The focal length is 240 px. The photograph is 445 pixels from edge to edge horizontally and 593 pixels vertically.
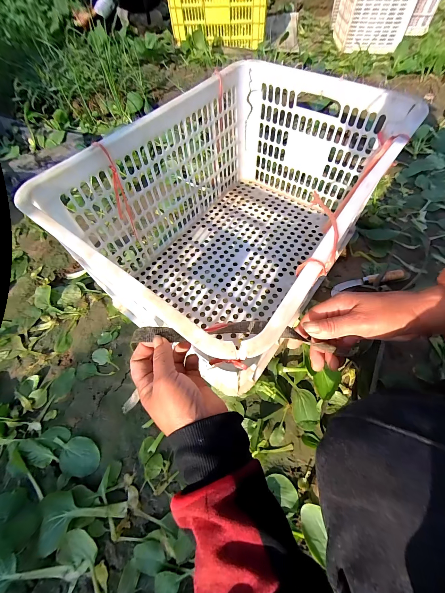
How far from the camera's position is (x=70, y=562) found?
1.282 ft

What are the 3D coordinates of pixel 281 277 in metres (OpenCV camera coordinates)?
(0.151, -0.047, 0.617)

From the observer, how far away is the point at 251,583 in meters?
0.161

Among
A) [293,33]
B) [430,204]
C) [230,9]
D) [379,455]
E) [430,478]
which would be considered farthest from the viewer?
[293,33]

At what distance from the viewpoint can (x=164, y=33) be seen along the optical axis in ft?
5.017

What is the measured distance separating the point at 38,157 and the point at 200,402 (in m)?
1.031

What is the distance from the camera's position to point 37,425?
0.496m

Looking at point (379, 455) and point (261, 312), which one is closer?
point (379, 455)

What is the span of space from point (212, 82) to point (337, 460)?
0.679m

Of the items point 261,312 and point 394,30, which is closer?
point 261,312

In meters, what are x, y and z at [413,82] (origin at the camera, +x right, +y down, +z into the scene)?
(0.877, -0.983, 1.088)

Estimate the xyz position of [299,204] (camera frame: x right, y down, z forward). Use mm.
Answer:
(238, -284, 745)

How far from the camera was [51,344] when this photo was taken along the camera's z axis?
0.581 meters

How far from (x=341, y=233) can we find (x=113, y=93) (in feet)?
3.799

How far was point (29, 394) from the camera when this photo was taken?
52.4 centimetres

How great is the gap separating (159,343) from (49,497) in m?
0.405

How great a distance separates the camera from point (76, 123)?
102.3 centimetres

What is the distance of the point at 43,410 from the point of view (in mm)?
513

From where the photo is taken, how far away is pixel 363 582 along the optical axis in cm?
14.0

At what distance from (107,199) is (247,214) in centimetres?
40.3

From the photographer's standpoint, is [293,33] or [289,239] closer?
[289,239]

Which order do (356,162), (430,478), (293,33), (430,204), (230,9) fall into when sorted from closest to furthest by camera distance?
(430,478) → (356,162) → (430,204) → (230,9) → (293,33)

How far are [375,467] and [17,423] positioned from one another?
0.625 metres
